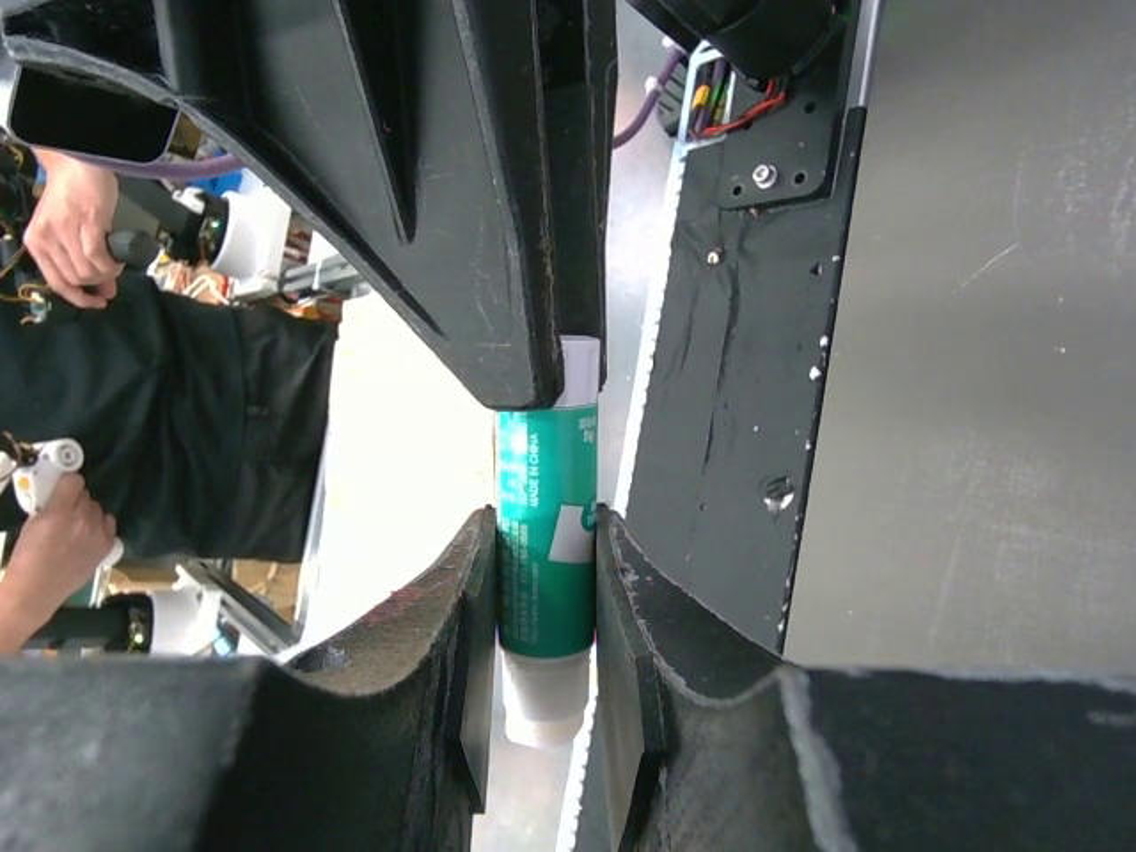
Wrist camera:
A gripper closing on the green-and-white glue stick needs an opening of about 1.7 cm.
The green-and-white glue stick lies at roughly 12.3 cm from the camera.
